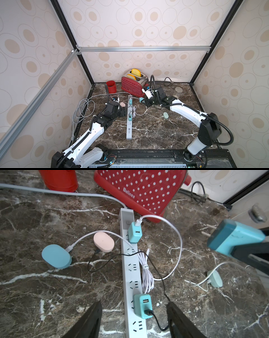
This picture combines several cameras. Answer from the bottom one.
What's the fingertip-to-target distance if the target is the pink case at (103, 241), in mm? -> approximately 198 mm
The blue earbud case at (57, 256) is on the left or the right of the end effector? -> left
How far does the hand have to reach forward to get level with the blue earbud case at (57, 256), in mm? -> approximately 124 mm
